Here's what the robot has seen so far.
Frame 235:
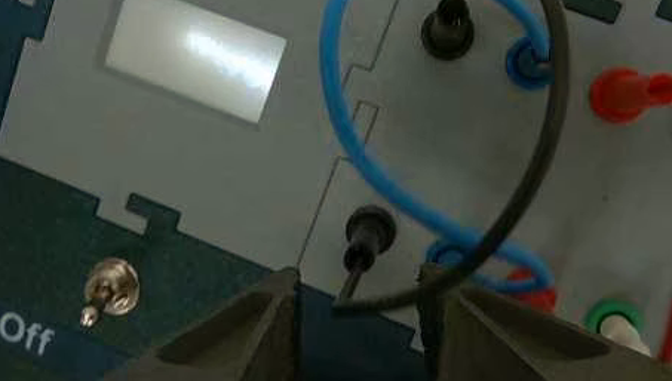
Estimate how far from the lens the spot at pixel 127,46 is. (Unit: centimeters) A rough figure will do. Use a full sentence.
Looking through the camera, the spot at pixel 127,46 is about 18 cm away.
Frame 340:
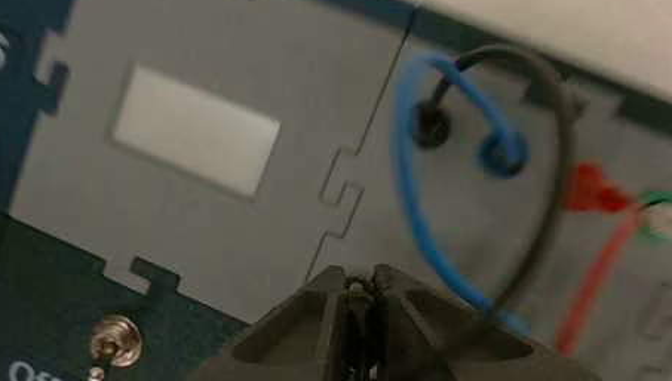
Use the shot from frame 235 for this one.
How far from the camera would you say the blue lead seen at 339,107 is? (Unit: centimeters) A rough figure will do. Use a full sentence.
The distance between the lens and the blue lead seen at 339,107 is 17 cm.
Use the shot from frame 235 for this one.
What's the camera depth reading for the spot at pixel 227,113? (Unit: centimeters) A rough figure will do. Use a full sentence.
The z-distance from the camera to the spot at pixel 227,113 is 18 cm.
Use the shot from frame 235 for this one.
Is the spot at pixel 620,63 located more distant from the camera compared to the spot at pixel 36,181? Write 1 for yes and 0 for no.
0
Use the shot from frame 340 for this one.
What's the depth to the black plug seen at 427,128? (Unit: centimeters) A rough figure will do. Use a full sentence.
By my estimate, the black plug seen at 427,128 is 18 cm from the camera.
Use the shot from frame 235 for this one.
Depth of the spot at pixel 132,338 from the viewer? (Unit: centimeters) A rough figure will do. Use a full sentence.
The picture puts the spot at pixel 132,338 at a depth of 19 cm.
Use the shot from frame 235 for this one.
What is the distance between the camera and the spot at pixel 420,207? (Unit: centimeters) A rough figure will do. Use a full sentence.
In camera coordinates, the spot at pixel 420,207 has a depth of 17 cm.
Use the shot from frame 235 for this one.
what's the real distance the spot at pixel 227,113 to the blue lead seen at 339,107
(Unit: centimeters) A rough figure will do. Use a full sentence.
A string stretched from the spot at pixel 227,113 to the blue lead seen at 339,107 would measure 3 cm.
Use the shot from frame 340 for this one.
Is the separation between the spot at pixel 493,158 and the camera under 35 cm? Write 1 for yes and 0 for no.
1
